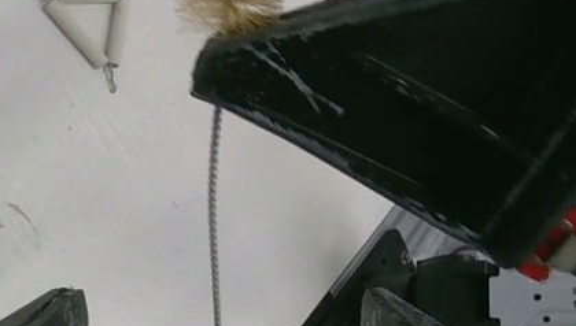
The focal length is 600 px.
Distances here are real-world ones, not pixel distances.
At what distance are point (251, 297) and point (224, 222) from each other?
70 mm

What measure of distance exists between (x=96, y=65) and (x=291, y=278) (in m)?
0.256

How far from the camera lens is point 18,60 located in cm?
38.7

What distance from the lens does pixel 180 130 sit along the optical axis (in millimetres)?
479

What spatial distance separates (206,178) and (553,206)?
371 millimetres

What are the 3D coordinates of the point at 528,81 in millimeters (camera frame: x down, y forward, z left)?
(-19, 151, -57)

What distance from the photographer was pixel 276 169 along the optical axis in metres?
0.557

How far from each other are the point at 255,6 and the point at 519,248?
84mm

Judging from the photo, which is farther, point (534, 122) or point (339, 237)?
point (339, 237)

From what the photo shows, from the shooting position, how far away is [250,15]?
0.466 feet

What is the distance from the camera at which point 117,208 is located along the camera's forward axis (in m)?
0.421

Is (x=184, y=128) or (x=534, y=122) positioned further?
(x=184, y=128)

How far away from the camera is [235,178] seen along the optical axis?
0.516 metres

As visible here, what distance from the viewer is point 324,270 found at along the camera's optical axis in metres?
0.582

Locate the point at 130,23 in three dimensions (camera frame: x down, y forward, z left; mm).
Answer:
(-107, 463, 122)

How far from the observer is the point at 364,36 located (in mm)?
144

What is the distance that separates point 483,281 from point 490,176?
1.269 feet

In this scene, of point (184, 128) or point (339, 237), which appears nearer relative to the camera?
point (184, 128)

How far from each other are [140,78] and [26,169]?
0.398ft

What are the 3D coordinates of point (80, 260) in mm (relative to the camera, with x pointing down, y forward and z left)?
(67, 391, 142)

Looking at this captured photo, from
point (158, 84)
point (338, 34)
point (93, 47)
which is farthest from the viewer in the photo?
point (158, 84)

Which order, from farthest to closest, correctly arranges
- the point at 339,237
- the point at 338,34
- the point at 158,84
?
the point at 339,237
the point at 158,84
the point at 338,34

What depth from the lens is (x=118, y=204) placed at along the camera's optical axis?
1.387ft
